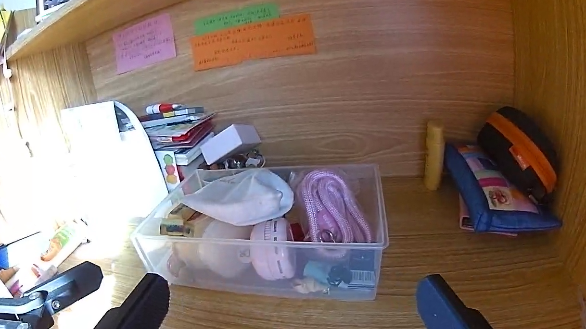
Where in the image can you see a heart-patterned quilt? I can't answer that: there isn't a heart-patterned quilt in the photo.
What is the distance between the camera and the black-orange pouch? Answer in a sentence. The camera is 25.9 centimetres from the black-orange pouch.
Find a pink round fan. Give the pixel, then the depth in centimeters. <273, 248>, 24.9 centimetres
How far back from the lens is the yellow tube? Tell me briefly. Depth: 38.7 centimetres.
